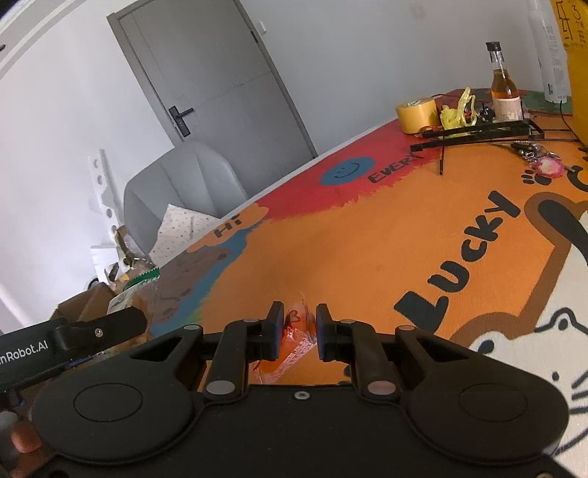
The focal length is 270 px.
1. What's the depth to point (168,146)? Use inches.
It's 63.6 inches away.
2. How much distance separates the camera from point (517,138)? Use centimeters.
Maybe 28.7 centimeters.
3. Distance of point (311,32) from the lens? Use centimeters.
It's 108.2 centimeters away.
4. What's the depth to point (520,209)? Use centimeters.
The camera is 20.3 centimeters from point (520,209).
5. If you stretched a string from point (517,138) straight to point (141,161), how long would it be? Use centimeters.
Roughly 192.7 centimeters.
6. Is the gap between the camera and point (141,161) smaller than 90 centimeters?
Nope.
